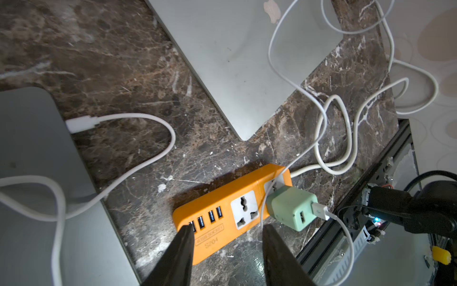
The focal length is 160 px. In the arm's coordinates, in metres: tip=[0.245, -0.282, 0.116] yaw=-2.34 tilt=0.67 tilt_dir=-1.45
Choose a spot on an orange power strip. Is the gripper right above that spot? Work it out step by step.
Orange power strip: at (224, 212)
Spot straight below the gripper: (186, 191)
Offset right in the image ≈ 0.036 m
Offset up in the image ≈ -0.020 m
Image right, in the arm's axes = (cos(yaw), sin(yaw)) = (cos(-2.34), sin(-2.34)) = (-0.696, -0.718)
Image up, in the arm's axes = (-sin(yaw), cos(yaw)) = (0.718, -0.696)
Move = offset right * image right + offset up * image up = 0.036 * (-0.696, -0.718) + (-0.020) * (0.718, -0.696) = (-0.039, -0.012) m
New position = tip + move = (0.245, -0.282) + (-0.039, -0.012) = (0.206, -0.294) m
Distance to move = sqrt((-0.039)^2 + (-0.012)^2) = 0.041 m
Lined up (within 0.02 m)? 0.041 >= 0.02, so no
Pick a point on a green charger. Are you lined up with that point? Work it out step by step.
Green charger: at (289, 203)
Spot straight below the gripper: (186, 191)
Offset right in the image ≈ 0.100 m
Offset up in the image ≈ -0.009 m
Image right, in the arm's axes = (cos(yaw), sin(yaw)) = (cos(-2.34), sin(-2.34)) = (-0.696, -0.718)
Image up, in the arm's axes = (-sin(yaw), cos(yaw)) = (0.718, -0.696)
Move = offset right * image right + offset up * image up = 0.100 * (-0.696, -0.718) + (-0.009) * (0.718, -0.696) = (-0.076, -0.066) m
New position = tip + move = (0.245, -0.282) + (-0.076, -0.066) = (0.169, -0.348) m
Distance to move = sqrt((-0.076)^2 + (-0.066)^2) = 0.101 m
Lined up (within 0.02 m)? 0.101 >= 0.02, so no
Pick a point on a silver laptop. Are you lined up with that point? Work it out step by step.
Silver laptop: at (221, 32)
Spot straight below the gripper: (186, 191)
Offset right in the image ≈ 0.038 m
Offset up in the image ≈ 0.180 m
Image right, in the arm's axes = (cos(yaw), sin(yaw)) = (cos(-2.34), sin(-2.34)) = (-0.696, -0.718)
Image up, in the arm's axes = (-sin(yaw), cos(yaw)) = (0.718, -0.696)
Move = offset right * image right + offset up * image up = 0.038 * (-0.696, -0.718) + 0.180 * (0.718, -0.696) = (0.103, -0.153) m
New position = tip + move = (0.245, -0.282) + (0.103, -0.153) = (0.348, -0.435) m
Distance to move = sqrt(0.103^2 + (-0.153)^2) = 0.184 m
Lined up (within 0.02 m)? 0.184 >= 0.02, so no
